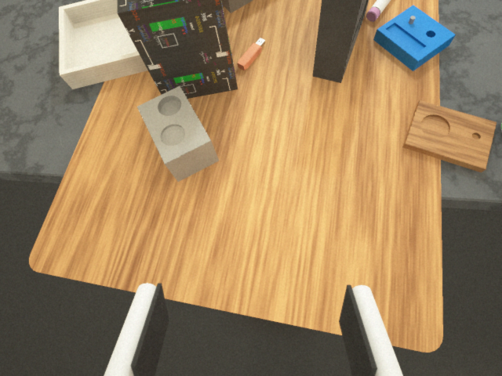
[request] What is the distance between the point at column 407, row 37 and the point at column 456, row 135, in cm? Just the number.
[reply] 13.9
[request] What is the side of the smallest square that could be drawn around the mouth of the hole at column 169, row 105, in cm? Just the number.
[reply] 2.6
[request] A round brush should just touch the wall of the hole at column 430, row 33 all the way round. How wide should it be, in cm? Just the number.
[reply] 1.1
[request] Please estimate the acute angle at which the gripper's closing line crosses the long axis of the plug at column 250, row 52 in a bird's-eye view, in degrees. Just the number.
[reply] 55
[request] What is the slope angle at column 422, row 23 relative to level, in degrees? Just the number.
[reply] 0
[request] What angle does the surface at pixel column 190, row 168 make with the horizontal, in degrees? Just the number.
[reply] 90
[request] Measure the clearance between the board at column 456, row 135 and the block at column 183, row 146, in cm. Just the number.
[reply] 20.6
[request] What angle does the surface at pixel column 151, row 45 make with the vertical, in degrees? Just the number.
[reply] 0
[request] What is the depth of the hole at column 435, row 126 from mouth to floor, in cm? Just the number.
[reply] 0.3
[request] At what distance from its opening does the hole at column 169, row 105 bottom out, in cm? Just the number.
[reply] 0.9
